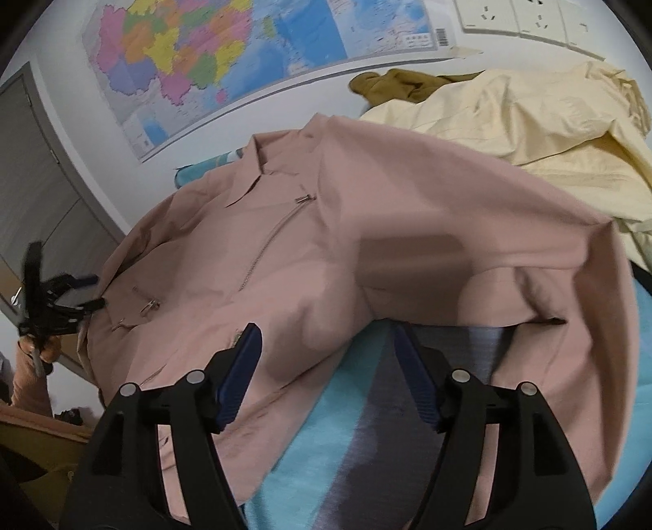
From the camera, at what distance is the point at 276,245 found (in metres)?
0.253

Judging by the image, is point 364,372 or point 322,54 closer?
point 364,372

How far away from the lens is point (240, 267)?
0.256 m

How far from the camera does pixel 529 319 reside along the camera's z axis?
12.8cm

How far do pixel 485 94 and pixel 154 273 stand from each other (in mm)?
469

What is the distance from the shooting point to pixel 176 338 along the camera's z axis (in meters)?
0.218

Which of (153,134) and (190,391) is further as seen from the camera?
(153,134)

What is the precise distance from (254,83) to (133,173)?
0.753m

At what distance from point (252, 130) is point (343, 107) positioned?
209 mm

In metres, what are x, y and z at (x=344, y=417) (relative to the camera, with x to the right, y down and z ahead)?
(0.013, 0.102, 0.144)

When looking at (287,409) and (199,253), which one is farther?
(199,253)

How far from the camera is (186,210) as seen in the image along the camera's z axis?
417 millimetres

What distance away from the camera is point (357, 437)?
0.132 m

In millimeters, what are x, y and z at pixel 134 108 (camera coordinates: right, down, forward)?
(-573, -467, 481)

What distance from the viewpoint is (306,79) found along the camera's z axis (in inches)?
13.40

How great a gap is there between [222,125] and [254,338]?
544 mm

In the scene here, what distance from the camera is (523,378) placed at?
10.8cm

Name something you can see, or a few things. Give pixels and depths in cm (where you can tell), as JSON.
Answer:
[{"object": "cream garment", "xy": [530, 114]}, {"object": "blue table cover", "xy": [326, 461], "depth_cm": 12.5}, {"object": "loose folded-over sleeve", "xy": [509, 228]}]
